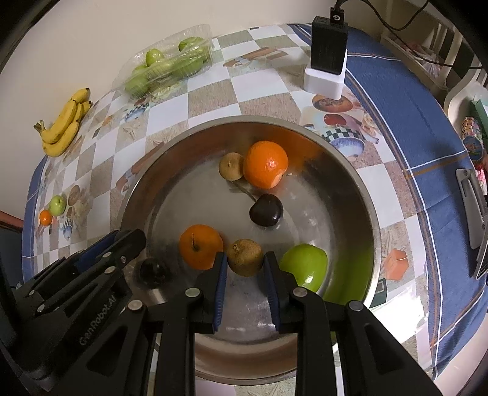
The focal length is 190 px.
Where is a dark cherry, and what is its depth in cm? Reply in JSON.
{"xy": [266, 210], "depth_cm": 14.7}
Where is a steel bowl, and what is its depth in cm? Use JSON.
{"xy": [350, 203], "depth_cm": 13.3}
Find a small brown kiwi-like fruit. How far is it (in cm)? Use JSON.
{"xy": [244, 257], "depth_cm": 12.1}
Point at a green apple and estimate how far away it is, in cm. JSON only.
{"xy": [303, 266], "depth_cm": 11.8}
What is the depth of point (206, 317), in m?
0.065
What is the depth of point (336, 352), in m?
0.099
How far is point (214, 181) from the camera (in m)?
0.185
